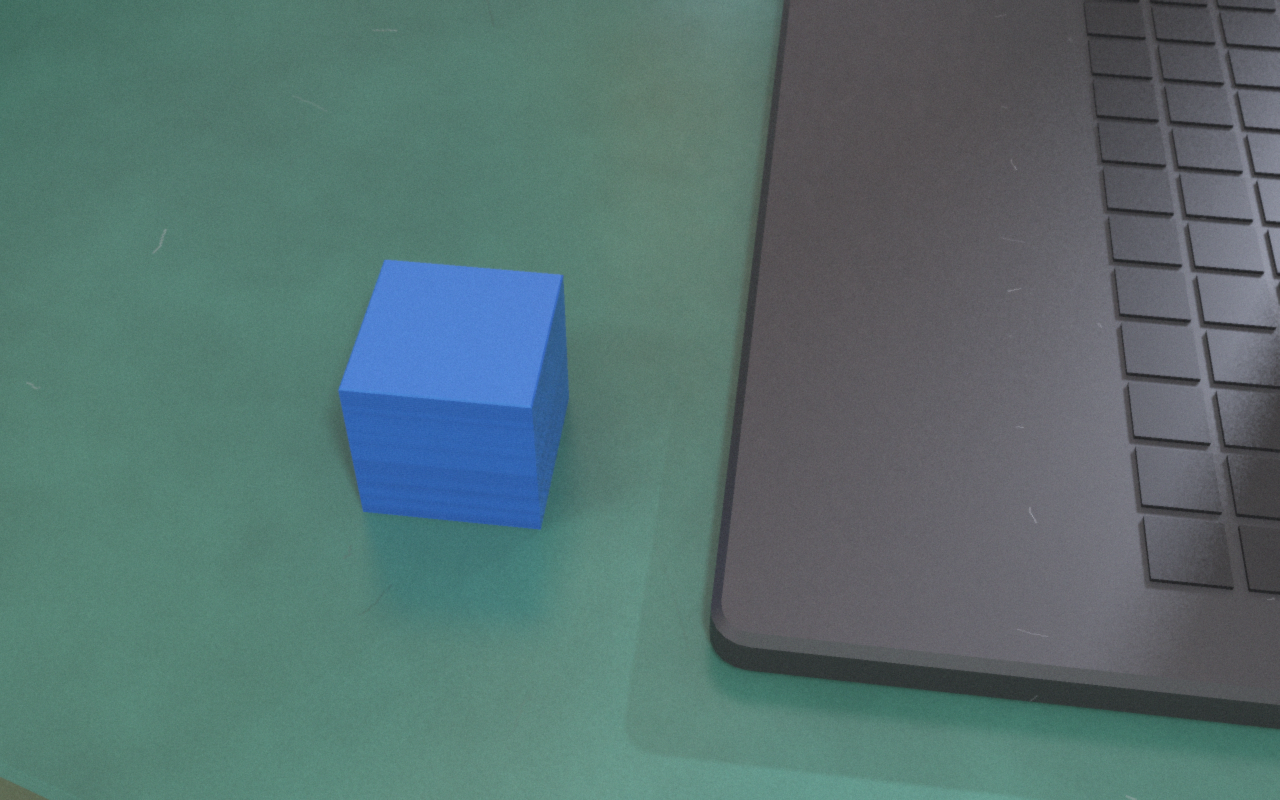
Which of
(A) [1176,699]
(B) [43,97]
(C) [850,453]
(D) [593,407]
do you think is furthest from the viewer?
(B) [43,97]

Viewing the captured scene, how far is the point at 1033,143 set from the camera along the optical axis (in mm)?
403

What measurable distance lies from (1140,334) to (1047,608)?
0.082 metres

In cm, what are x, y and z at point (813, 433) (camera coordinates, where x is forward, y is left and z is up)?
(33.5, -3.7, -0.7)

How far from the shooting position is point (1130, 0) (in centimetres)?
44.8

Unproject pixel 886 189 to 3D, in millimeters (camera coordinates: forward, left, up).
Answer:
(391, -62, 53)

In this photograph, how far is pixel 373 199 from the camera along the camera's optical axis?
1.333 feet

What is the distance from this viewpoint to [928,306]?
1.187 feet

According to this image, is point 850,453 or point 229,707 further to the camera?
point 850,453

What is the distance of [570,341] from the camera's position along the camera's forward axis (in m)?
0.371

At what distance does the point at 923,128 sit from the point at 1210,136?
74 millimetres

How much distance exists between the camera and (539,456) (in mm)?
320

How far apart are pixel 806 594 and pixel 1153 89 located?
19.6cm

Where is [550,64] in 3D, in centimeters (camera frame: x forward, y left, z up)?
(44.8, 2.6, 9.6)

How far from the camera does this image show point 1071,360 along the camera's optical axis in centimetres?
35.0

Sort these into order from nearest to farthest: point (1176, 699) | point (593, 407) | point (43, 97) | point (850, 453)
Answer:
point (1176, 699)
point (850, 453)
point (593, 407)
point (43, 97)

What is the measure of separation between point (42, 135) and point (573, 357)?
0.170 meters

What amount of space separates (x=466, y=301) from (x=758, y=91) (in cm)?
15.0

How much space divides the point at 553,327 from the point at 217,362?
0.303ft

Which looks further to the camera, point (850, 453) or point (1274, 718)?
point (850, 453)

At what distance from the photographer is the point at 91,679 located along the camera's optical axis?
0.306 metres

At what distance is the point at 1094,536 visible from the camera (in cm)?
31.6
